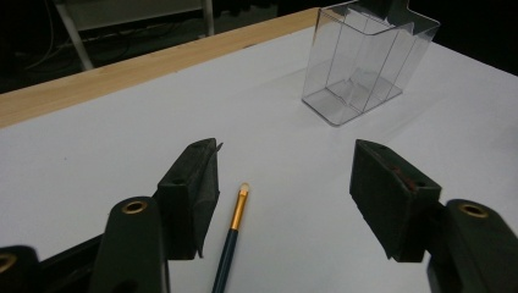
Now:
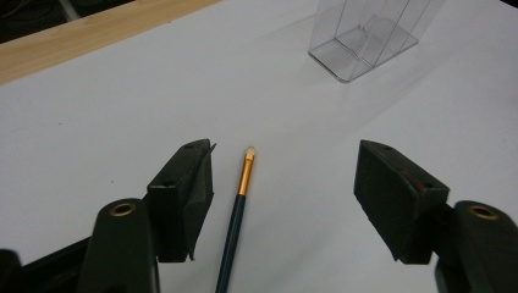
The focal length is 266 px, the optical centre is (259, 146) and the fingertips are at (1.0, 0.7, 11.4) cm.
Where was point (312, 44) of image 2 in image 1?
[305, 92]
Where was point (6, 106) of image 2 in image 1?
[18, 142]
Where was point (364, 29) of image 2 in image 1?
[351, 80]
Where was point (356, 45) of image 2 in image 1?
[344, 93]
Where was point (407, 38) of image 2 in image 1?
[391, 88]
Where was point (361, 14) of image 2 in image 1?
[347, 67]
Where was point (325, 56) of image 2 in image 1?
[317, 103]
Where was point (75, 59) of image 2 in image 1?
[87, 101]
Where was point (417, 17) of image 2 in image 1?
[397, 70]
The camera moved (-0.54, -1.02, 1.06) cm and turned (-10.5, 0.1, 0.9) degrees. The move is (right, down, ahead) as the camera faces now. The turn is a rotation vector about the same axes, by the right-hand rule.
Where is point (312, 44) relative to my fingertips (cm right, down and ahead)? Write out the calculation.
Same point in image 1: (305, 92)
Lens distortion: small
Corrected for the turn = (305, 92) rotated by (10.5, -0.1, -0.9) degrees = (306, 38)
Shift in x = 306 − 312 = -6 px, too small to triangulate
Depth by eye ≈ 27.4 cm
Right of the camera = (x − centre x) × depth ÷ focal length = (312 − 259) × 27.4 ÷ 266 = 5.5 cm
Down from the camera = (y − centre y) × depth ÷ focal length = (44 − 146) × 27.4 ÷ 266 = -10.5 cm
Offset = (right, down, depth) − fingertips = (5.5, -10.5, 27.4) − (1.0, 0.7, 11.4) = (4.5, -11.2, 16.0) cm
Would closing now pinch that exact spot? no
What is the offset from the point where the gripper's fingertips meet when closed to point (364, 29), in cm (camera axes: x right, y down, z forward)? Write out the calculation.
Same point in image 1: (351, 80)
Lens distortion: small
Corrected for the turn = (351, 80) rotated by (10.5, -0.1, -0.9) degrees = (355, 24)
Shift in x = 355 − 364 = -9 px, too small to triangulate
Depth by eye ≈ 22.7 cm
Right of the camera ≈ 9.1 cm
Down from the camera ≈ -10.1 cm
Offset = (right, down, depth) − fingertips = (9.1, -10.1, 22.7) − (1.0, 0.7, 11.4) = (8.1, -10.8, 11.3) cm
Would closing now pinch that exact spot? no
